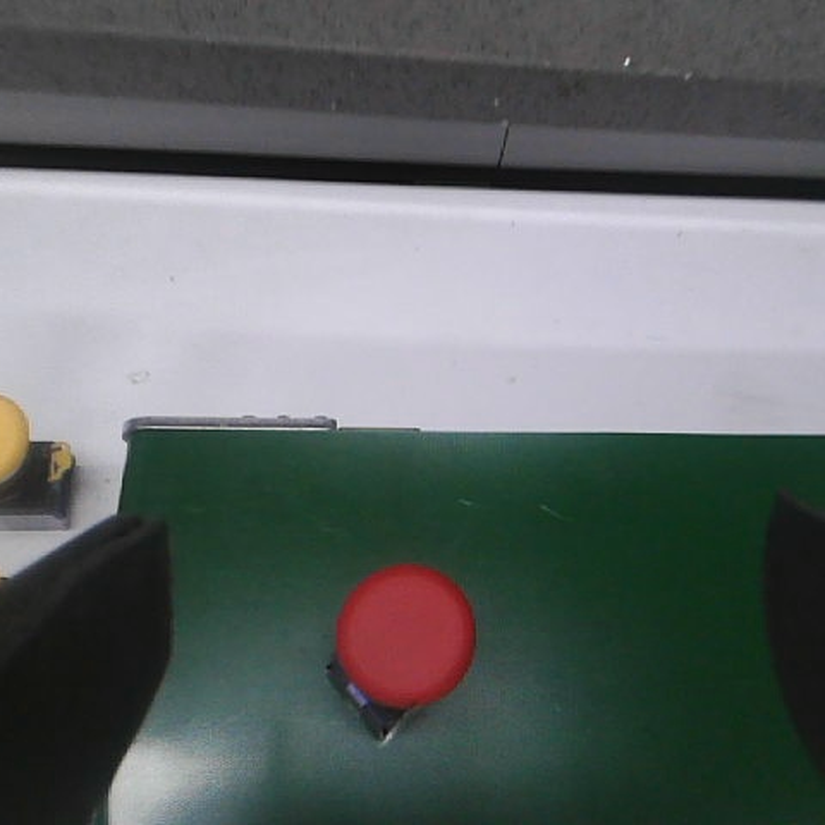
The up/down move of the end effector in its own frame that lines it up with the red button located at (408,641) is 7.1 cm down.
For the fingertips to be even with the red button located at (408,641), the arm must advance 8.7 cm.
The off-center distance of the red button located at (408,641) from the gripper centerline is 1.4 cm to the left.
